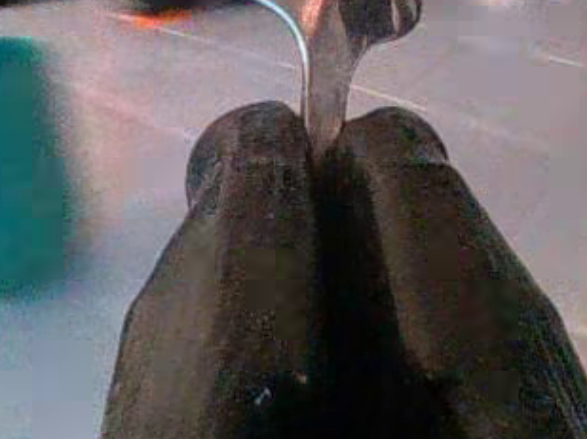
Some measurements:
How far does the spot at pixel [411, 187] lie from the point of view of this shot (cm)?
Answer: 7.5 centimetres
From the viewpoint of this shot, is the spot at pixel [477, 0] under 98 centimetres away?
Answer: yep
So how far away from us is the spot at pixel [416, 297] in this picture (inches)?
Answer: 2.5 inches
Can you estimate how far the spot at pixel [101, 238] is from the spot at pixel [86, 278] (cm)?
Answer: 3.0 centimetres
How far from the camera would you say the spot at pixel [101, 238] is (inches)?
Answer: 13.7 inches
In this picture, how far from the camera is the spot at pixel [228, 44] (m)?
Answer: 0.565 metres
